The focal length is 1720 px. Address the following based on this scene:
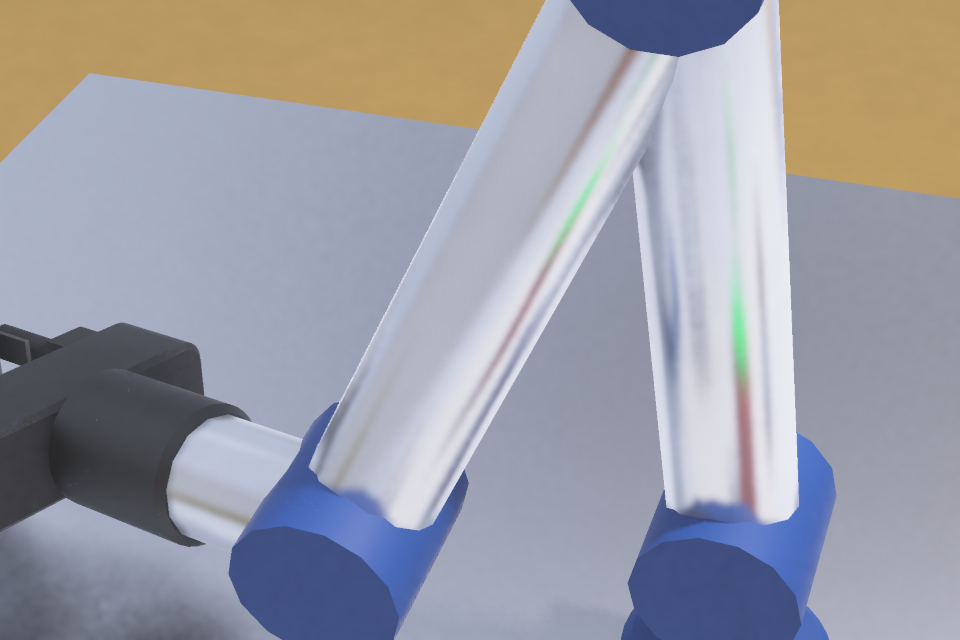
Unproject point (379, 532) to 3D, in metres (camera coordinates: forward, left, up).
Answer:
(0.586, 0.034, -0.072)

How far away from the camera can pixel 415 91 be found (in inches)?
112.08

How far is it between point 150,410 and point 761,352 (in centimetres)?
23.6

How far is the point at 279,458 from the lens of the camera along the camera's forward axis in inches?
24.53

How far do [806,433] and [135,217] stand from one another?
416 mm

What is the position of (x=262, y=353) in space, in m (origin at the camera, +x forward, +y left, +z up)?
(0.903, 0.114, -0.018)

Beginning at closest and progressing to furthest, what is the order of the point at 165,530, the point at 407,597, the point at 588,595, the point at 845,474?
the point at 407,597 → the point at 165,530 → the point at 588,595 → the point at 845,474

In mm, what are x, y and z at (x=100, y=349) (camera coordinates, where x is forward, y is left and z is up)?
(726, 161, -12)

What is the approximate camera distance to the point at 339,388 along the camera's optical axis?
0.88m

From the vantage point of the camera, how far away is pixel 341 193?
1.02m

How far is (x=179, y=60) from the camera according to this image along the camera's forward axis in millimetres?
2957

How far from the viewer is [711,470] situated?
604 millimetres

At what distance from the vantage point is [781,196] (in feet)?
1.81

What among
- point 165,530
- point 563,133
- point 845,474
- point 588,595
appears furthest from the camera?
point 845,474

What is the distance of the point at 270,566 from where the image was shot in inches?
23.41

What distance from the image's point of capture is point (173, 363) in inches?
28.50

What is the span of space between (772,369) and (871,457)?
0.859 ft

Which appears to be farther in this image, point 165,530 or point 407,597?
point 165,530

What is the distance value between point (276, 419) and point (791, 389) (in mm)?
337

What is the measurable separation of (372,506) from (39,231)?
1.583 feet

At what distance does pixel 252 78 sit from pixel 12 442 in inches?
90.26

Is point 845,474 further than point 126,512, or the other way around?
point 845,474
